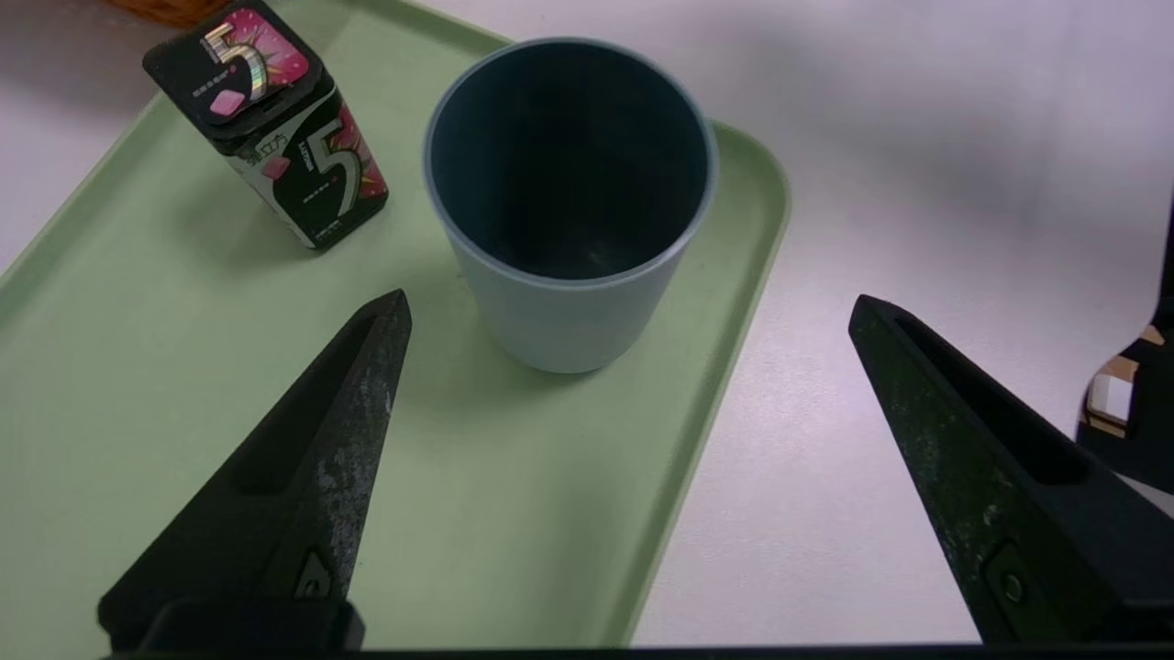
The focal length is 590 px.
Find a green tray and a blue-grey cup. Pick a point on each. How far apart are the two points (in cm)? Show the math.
Green tray: pixel (138, 366), depth ≈ 22.7 cm
Blue-grey cup: pixel (569, 202), depth ≈ 21.9 cm
Difference in the image plane ≈ 17.8 cm
Depth difference = 22.7 − 21.9 = 0.8 cm
Total distance = √(difference in the image plane² + depth difference²) = √(17.8² + 0.8²) = 17.8 cm
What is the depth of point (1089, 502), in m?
0.071
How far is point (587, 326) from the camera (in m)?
0.163
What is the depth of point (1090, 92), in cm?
29.3
